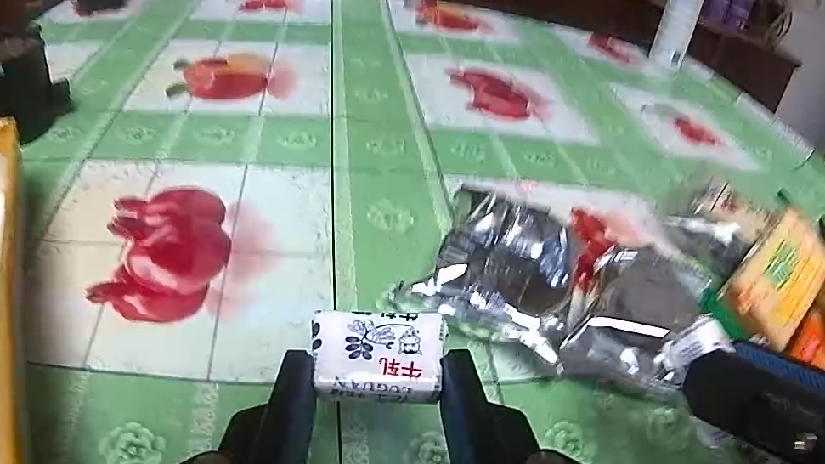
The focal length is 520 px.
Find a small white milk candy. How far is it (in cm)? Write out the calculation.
Pixel: (379, 356)
Edges: (310, 351), (441, 359)
Span in pixels = √((441 − 310)² + (359 − 351)²) = 131 px
Real span ≈ 3.1 cm
Depth = focal length × real span ÷ span in pixels = 520 × 3.1 ÷ 131 = 12.3 cm
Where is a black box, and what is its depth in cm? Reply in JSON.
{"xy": [5, 82], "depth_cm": 23.5}
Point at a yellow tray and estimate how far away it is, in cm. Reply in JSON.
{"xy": [7, 251], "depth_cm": 14.6}
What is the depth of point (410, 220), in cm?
25.8
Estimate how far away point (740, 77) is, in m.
1.23
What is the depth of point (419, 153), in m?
0.31
